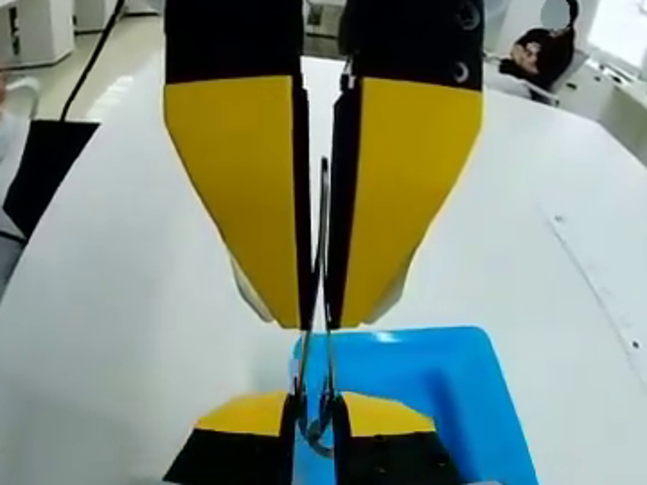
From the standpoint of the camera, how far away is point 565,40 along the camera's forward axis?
1630 millimetres

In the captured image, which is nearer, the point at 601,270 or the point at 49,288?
the point at 49,288

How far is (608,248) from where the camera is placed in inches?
16.07

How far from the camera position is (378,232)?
0.211ft

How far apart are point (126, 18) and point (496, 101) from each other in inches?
180.25

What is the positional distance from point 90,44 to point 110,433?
12.913ft

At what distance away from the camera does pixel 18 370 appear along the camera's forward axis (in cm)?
19.0

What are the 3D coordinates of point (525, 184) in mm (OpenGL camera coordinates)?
(288, 80, -483)

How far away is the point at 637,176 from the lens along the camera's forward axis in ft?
2.108

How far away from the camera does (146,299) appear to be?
0.851ft

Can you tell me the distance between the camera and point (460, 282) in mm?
326

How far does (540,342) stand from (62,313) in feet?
1.278

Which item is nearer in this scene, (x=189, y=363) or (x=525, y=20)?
(x=189, y=363)

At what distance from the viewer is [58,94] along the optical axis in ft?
6.566

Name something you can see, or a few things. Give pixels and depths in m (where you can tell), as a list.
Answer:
- thin metal tweezers (320, 232)
- container (460, 397): 0.229 m

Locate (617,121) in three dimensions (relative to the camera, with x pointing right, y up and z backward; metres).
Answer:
(2.280, 0.901, -2.182)

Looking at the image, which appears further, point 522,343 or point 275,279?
point 522,343
